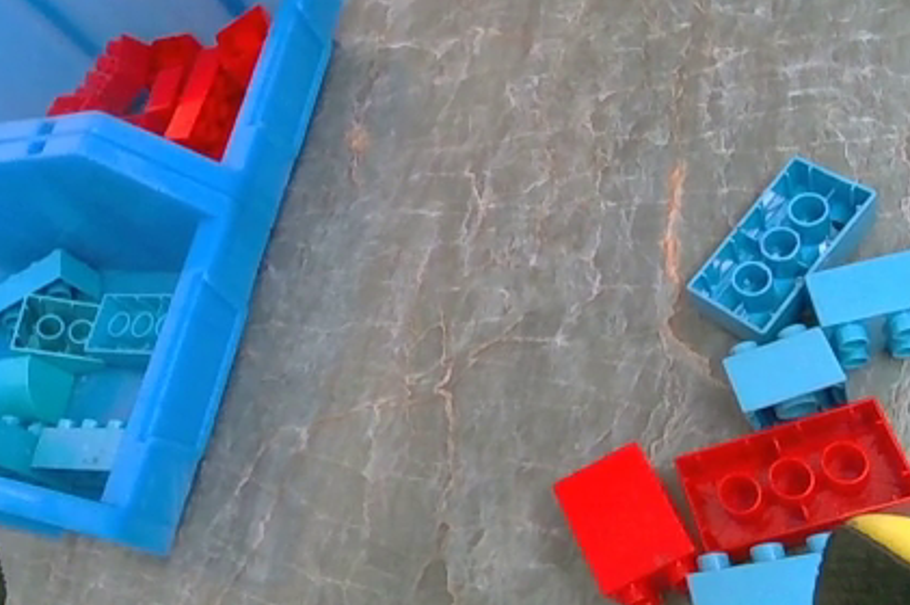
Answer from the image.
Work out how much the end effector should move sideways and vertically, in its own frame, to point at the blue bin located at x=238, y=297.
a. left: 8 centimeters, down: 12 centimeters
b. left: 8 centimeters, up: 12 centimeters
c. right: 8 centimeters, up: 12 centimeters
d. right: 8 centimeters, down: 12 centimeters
a. left: 8 centimeters, down: 12 centimeters

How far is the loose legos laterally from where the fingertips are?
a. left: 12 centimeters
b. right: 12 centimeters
b. right: 12 centimeters

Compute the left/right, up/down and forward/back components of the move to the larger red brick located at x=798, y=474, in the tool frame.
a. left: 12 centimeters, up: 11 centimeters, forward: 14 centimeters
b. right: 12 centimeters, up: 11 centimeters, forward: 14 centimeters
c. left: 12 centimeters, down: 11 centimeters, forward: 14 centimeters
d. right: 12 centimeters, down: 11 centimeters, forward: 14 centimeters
d. right: 12 centimeters, down: 11 centimeters, forward: 14 centimeters

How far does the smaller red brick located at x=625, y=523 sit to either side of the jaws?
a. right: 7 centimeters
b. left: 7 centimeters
a. right: 7 centimeters

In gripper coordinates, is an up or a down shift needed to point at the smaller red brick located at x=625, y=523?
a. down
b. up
a. down

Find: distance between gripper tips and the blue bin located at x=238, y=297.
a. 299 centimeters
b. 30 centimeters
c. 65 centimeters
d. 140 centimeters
b. 30 centimeters

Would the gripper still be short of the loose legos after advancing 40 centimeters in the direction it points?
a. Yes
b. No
b. No

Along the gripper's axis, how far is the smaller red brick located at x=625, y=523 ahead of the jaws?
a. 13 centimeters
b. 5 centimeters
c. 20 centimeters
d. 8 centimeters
a. 13 centimeters

